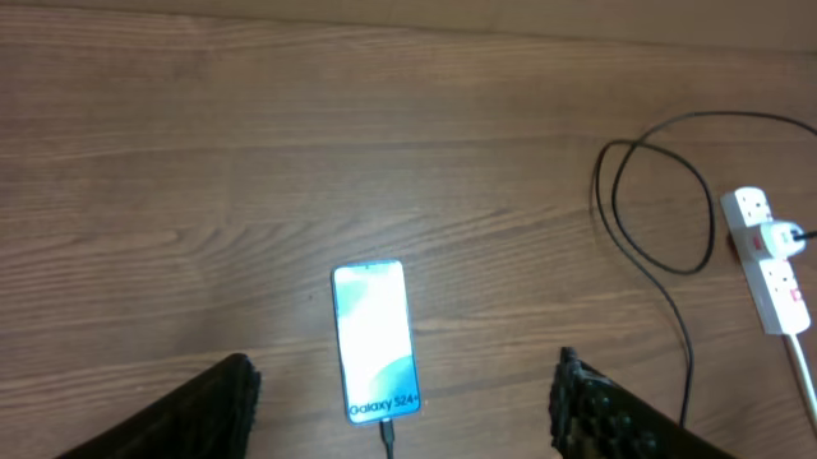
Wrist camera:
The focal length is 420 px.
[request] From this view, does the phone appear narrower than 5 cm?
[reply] no
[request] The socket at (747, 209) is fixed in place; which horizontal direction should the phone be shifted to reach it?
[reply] right
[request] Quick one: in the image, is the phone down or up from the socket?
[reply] down
